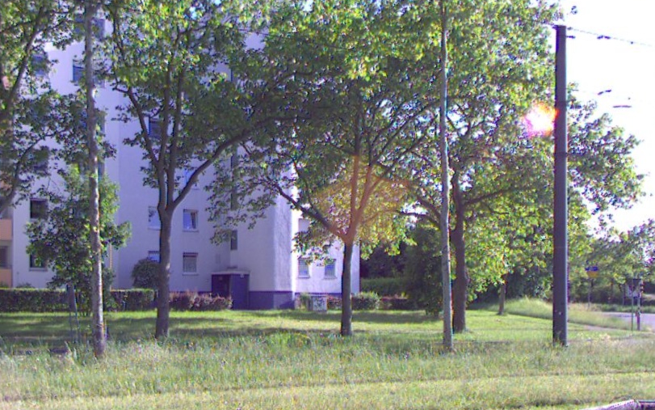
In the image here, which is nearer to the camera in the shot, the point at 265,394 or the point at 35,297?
the point at 265,394

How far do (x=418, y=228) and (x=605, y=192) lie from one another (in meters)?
16.0

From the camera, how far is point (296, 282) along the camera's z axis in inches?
2302

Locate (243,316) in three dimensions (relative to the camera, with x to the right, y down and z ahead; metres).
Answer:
(-3.85, 4.92, 36.15)

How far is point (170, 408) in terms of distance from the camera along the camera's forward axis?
848 centimetres

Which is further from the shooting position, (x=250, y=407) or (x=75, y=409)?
(x=250, y=407)

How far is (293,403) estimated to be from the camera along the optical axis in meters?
9.56

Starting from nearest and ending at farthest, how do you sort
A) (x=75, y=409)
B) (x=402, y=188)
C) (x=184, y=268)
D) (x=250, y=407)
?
1. (x=75, y=409)
2. (x=250, y=407)
3. (x=402, y=188)
4. (x=184, y=268)

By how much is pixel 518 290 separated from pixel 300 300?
24307mm

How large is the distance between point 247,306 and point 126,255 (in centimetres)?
1031

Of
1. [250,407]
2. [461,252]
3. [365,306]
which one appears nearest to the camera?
[250,407]

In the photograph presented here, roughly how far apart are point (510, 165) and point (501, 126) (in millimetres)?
1512

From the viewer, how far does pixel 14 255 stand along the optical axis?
4390 cm

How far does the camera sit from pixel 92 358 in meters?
14.0

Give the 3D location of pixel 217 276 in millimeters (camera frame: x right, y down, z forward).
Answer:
(-7487, 4712, 53673)

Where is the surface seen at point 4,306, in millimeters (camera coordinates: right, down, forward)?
(-14795, 4411, 34686)

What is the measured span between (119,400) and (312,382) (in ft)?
13.6

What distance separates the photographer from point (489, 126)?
1232 inches

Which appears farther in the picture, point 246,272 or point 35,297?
point 246,272

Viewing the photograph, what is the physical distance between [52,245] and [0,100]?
15569 mm

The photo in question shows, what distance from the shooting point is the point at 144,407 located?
865cm

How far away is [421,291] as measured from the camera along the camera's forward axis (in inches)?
2005

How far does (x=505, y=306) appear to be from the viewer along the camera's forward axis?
6235 centimetres
